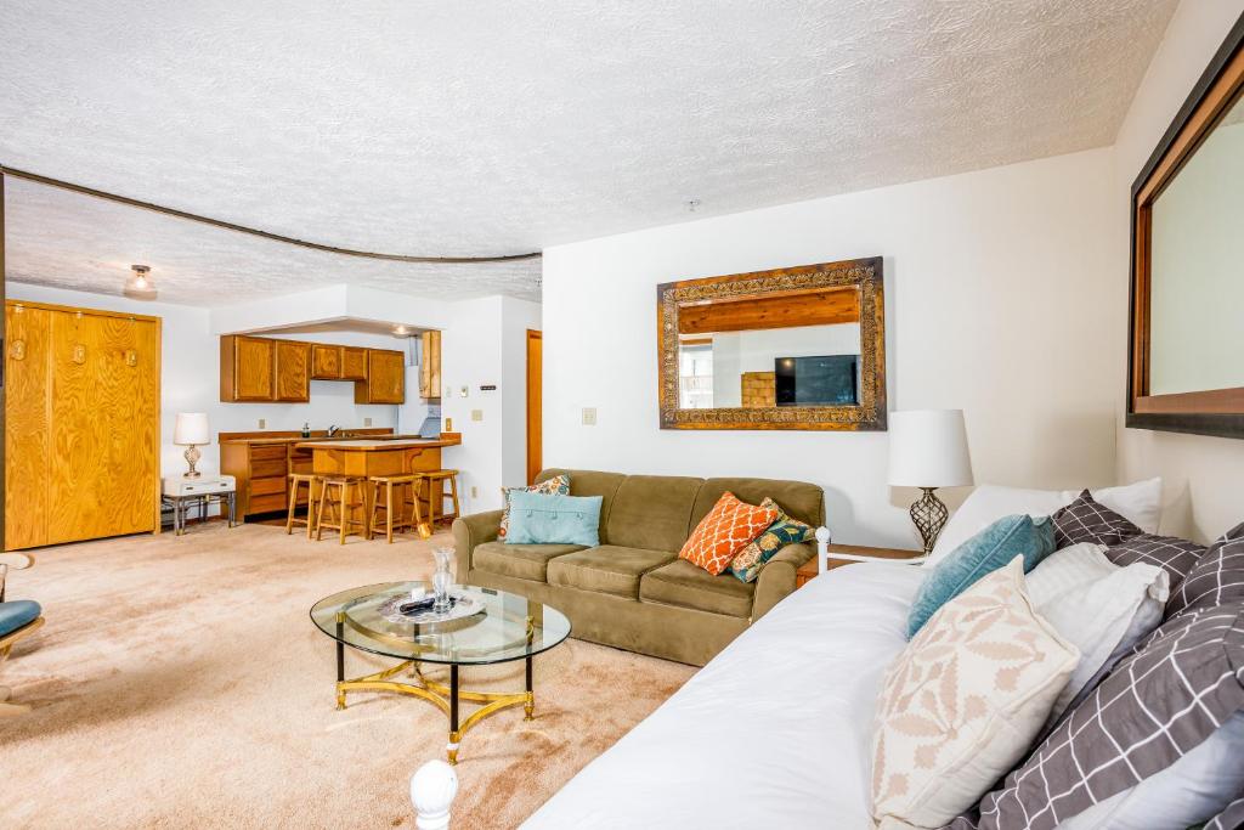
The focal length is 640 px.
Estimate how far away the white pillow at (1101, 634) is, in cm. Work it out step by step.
Opposite edges: (1163, 570), (1050, 724)
Actual span ~ 28.6 cm
Apparent span = sqrt((1163 - 1050)**2 + (724 - 570)**2) = 191 px
Distance from the camera = focal length * actual span / apparent span = 640 * 28.6 / 191 = 95.8 cm
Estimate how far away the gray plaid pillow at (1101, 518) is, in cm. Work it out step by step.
Opposite edges: (1054, 536), (1144, 533)
Actual span ~ 24.4 cm
Apparent span = sqrt((1144 - 1054)**2 + (536 - 533)**2) = 90 px
Distance from the camera = focal length * actual span / apparent span = 640 * 24.4 / 90 = 173.5 cm
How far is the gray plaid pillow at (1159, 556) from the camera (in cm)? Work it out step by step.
Opposite edges: (1107, 546), (1180, 584)
Actual span ~ 16.2 cm
Apparent span = sqrt((1180 - 1107)**2 + (584 - 546)**2) = 82 px
Distance from the camera = focal length * actual span / apparent span = 640 * 16.2 / 82 = 126.4 cm
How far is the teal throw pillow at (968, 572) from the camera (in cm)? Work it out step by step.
Opposite edges: (910, 606), (1053, 526)
Actual span ~ 38.9 cm
Apparent span = sqrt((1053 - 910)**2 + (606 - 526)**2) = 164 px
Distance from the camera = focal length * actual span / apparent span = 640 * 38.9 / 164 = 151.8 cm
